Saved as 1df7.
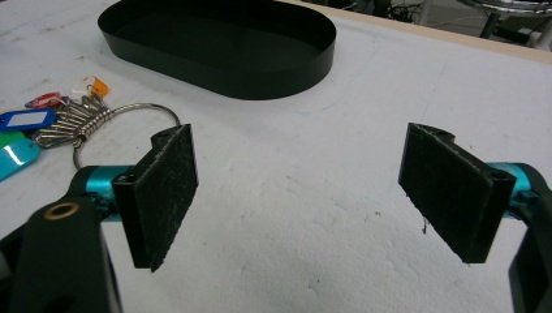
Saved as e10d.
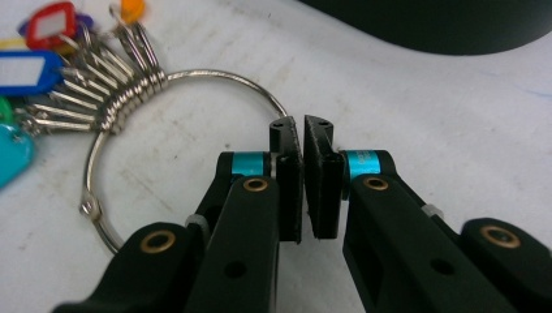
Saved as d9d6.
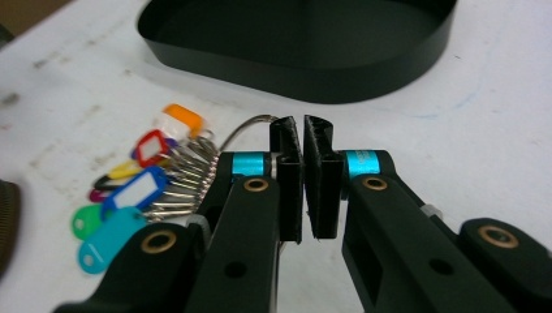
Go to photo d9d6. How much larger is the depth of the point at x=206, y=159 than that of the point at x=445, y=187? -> 5.0 cm.
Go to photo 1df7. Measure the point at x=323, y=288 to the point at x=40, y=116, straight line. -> 25.8 cm.
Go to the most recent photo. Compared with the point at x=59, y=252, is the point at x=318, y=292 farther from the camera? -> No.
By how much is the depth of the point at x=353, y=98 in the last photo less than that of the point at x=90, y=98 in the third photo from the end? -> 8.1 cm.
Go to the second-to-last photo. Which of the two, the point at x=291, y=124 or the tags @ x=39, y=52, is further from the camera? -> The tags @ x=39, y=52.
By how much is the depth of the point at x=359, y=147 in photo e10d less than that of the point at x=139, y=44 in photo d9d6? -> 20.3 cm.
